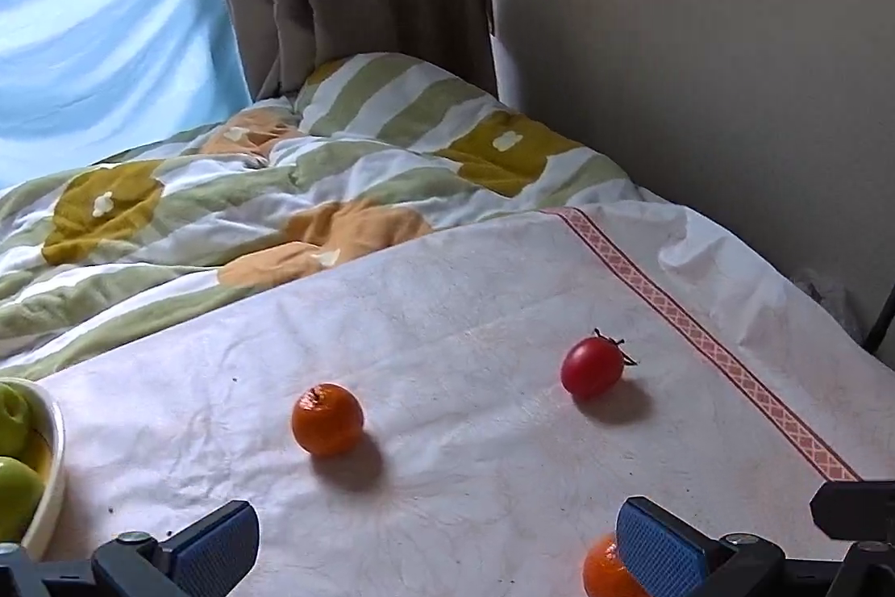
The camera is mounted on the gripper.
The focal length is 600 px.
### Pushing the red tomato @ <597, 361> away from the large orange @ <327, 416>: left or right, camera view?
A) right
B) left
A

### Which way, leftward or rightward in the camera's view, must the large orange @ <327, 416> be slid to knock into the red tomato @ <597, 361>?
A) leftward
B) rightward
B

